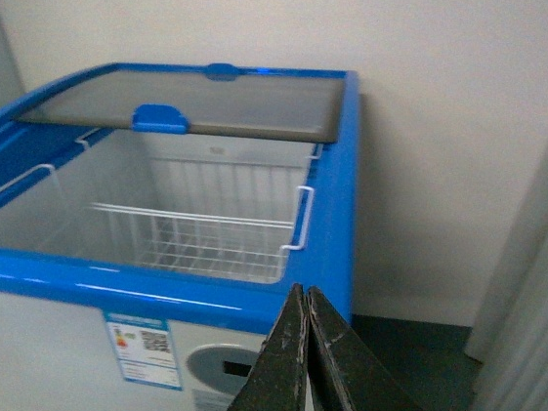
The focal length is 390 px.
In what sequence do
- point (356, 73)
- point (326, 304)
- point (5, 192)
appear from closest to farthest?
point (326, 304) → point (5, 192) → point (356, 73)

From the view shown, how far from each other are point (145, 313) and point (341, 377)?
305 mm

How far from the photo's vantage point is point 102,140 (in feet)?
2.39

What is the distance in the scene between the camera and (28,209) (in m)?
0.57

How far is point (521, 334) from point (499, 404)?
0.20 metres

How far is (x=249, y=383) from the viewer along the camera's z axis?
66 mm

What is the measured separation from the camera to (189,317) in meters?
0.33

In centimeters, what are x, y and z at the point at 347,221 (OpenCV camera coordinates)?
(7.1, 1.5, 38.0)

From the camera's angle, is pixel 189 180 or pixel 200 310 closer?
pixel 200 310

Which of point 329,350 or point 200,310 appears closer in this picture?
point 329,350

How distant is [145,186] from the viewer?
2.889 feet

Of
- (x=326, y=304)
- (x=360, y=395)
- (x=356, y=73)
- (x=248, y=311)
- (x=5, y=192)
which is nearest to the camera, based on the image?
(x=360, y=395)

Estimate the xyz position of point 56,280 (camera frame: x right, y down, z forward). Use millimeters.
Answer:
(-194, 67, 342)

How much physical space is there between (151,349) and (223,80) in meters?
0.53

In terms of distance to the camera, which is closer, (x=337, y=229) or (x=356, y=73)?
(x=337, y=229)

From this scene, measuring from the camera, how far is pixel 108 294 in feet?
1.09

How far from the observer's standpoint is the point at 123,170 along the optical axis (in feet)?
2.62

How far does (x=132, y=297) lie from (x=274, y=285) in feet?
0.40

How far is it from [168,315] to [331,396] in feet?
0.93

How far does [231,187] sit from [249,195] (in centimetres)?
4.8

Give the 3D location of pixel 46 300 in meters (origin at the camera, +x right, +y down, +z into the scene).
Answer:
(-0.212, 0.088, 0.356)

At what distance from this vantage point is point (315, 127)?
54.8cm

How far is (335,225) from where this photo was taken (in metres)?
0.38
